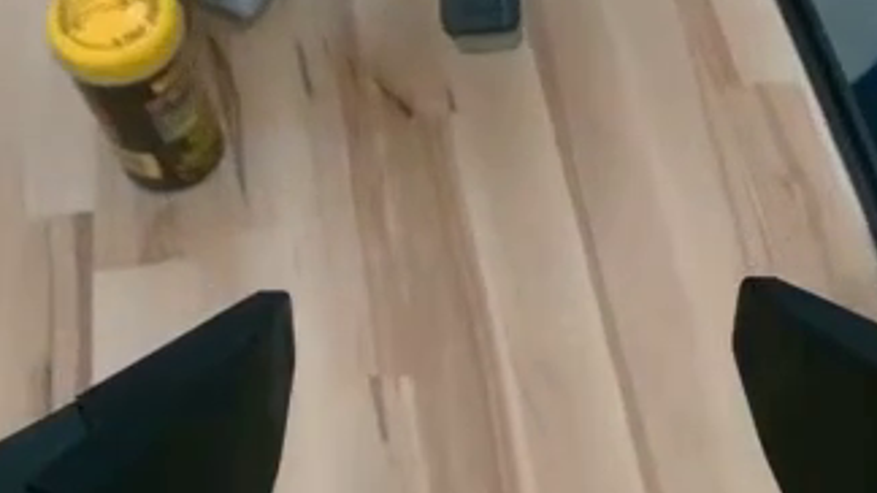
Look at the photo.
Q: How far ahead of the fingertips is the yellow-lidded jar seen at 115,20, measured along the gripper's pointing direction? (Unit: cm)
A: About 22.7 cm, forward only.
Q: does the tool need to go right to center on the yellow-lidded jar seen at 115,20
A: no
